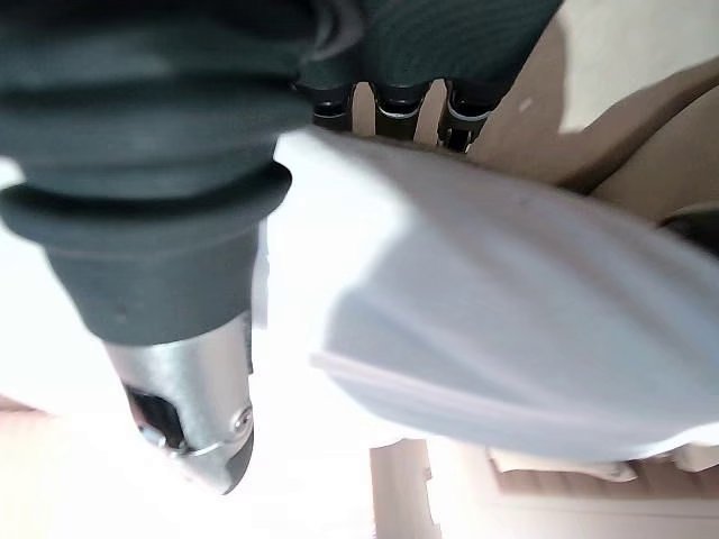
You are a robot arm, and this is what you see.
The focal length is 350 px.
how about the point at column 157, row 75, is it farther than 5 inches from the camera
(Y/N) N.
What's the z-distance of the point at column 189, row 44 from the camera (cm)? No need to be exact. 10 centimetres.
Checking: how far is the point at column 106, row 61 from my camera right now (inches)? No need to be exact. 4 inches.
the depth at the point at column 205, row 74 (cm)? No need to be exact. 10 centimetres.
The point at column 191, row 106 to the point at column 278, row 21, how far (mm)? 43 millimetres.
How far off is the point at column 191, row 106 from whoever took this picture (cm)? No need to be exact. 10 centimetres.
